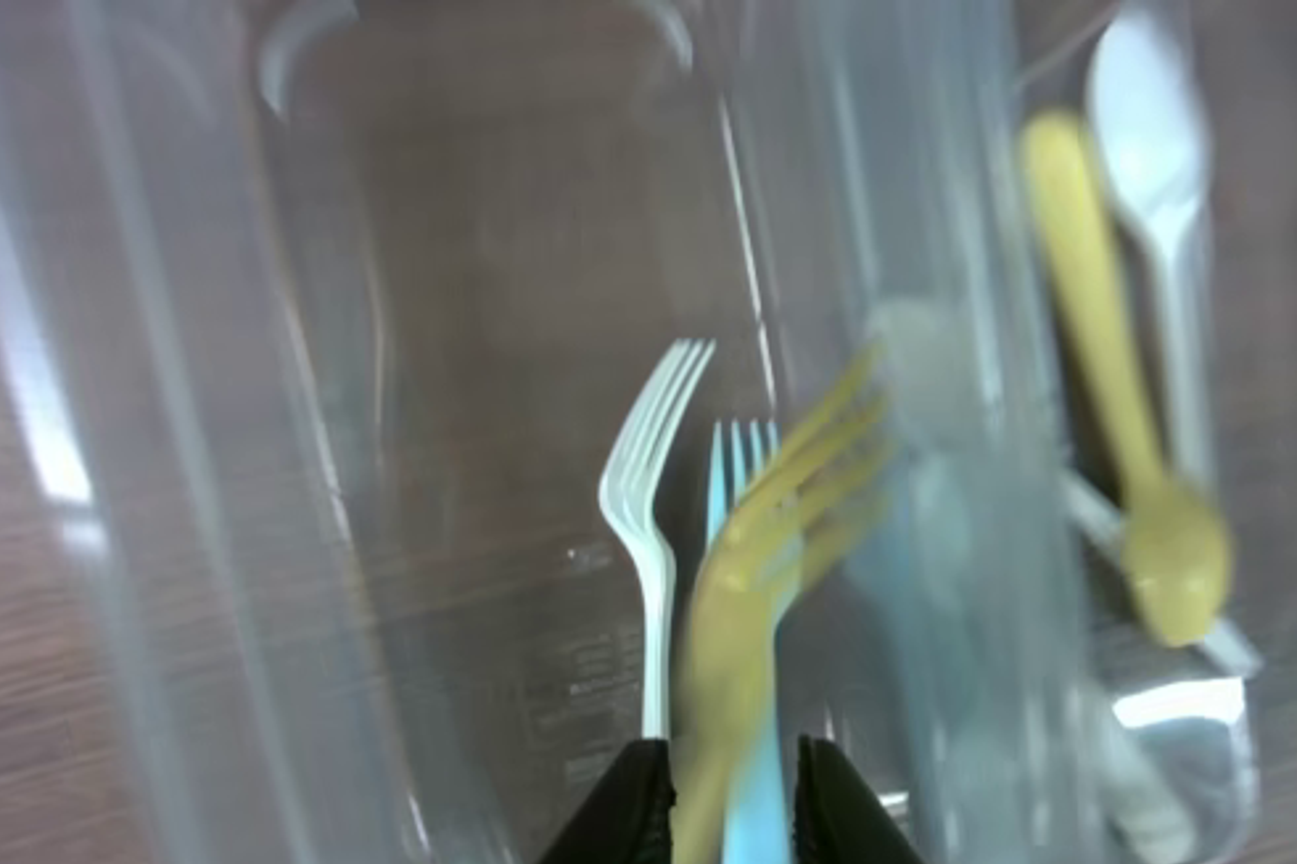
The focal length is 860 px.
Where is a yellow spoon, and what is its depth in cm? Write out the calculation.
Position in the image: (1176, 545)
Opposite edges: (1032, 121), (1204, 635)
Size in pixels = √((1204 - 1032)² + (635 - 121)²) = 542 px
True size ≈ 15.8 cm
Depth = focal length · true size / size in pixels = 860 · 15.8 / 542 = 25.1 cm
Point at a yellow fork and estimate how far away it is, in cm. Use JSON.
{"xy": [812, 503], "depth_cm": 23.1}
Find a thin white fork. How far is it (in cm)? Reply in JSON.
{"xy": [630, 476], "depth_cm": 22.3}
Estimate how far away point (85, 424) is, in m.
0.193
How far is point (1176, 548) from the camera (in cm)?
24.7
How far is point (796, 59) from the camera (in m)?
0.223
